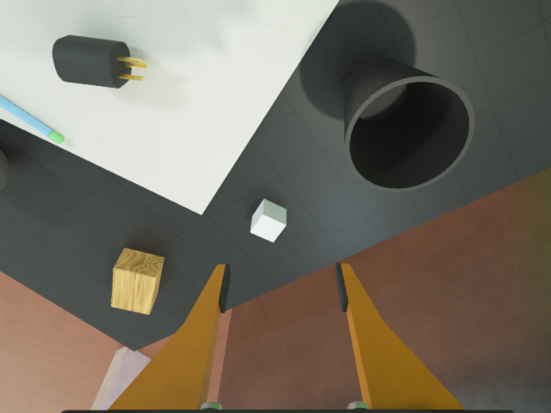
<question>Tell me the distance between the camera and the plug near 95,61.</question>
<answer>about 23.7 centimeters</answer>
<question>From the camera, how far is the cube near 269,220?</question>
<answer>about 33.4 centimeters</answer>
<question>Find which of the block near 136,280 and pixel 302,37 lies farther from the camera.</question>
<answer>the block near 136,280</answer>
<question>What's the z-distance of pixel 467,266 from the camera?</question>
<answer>about 53.1 centimeters</answer>
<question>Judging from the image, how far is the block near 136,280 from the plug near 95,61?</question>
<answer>about 23.6 centimeters</answer>
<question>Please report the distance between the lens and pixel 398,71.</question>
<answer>about 20.5 centimeters</answer>
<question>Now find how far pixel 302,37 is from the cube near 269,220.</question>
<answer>about 16.4 centimeters</answer>
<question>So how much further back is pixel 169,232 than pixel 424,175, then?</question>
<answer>about 15.4 centimeters</answer>
